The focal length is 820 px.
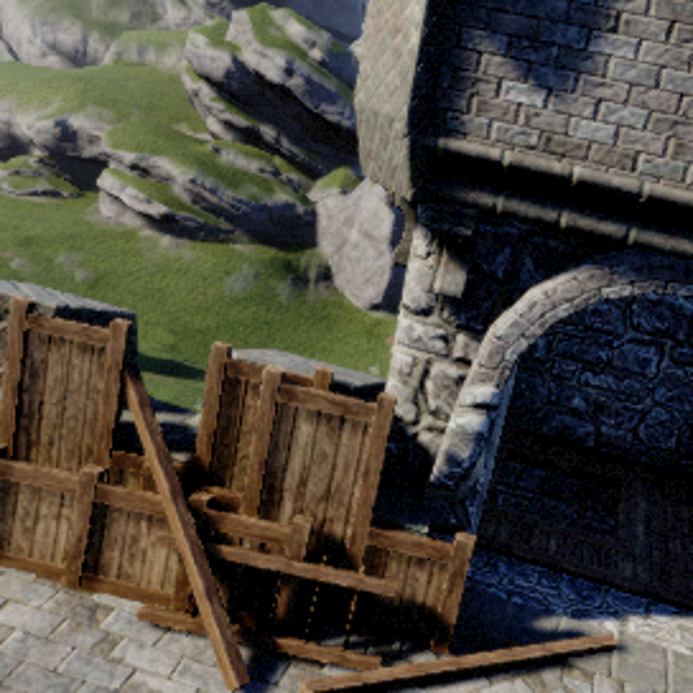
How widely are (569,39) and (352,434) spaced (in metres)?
3.65

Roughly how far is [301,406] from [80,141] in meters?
62.9

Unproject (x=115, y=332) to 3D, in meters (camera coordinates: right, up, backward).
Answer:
(-2.01, 0.12, -7.62)

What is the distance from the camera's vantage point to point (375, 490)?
282 inches

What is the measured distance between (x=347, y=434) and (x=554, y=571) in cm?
323

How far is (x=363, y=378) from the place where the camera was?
324 inches

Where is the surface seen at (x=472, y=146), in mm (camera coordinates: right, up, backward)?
(992, 1529, -6174)

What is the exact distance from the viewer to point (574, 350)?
1104cm

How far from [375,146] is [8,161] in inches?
2520

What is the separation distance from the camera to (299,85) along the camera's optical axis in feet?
195

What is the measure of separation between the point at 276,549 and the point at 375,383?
1.92 m

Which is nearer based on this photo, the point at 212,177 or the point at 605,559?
the point at 605,559

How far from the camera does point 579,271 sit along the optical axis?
649 cm

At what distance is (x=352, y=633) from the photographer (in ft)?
24.6

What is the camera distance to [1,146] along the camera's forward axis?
67344 millimetres

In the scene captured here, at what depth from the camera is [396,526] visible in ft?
24.1

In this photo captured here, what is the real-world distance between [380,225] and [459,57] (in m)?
51.7

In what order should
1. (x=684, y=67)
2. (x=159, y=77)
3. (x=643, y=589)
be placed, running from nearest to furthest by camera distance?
(x=684, y=67)
(x=643, y=589)
(x=159, y=77)

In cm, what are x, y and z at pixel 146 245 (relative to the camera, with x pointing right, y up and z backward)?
(-1296, 671, -5656)

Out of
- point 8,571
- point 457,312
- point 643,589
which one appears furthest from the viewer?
point 643,589

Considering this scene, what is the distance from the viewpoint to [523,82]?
5.94 meters

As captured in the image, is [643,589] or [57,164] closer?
[643,589]

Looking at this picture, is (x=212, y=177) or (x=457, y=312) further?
(x=212, y=177)
